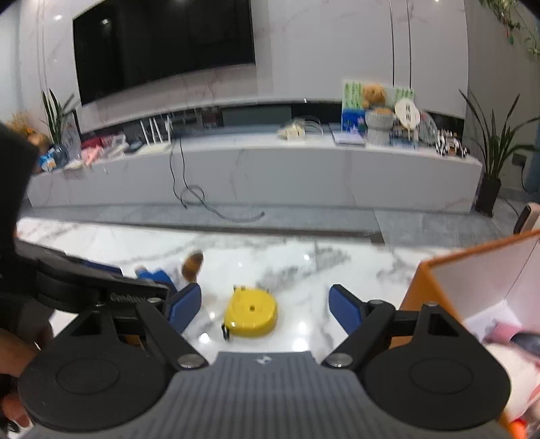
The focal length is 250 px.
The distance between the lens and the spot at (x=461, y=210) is 109.3 cm.
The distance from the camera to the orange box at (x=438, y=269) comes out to 14.6 cm.
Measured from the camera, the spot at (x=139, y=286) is 13.4 cm away.
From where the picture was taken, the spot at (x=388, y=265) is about 30.6 cm away.
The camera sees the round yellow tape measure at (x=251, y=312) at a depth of 24.1 cm.
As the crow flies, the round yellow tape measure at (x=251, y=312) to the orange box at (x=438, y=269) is 17.4 cm.
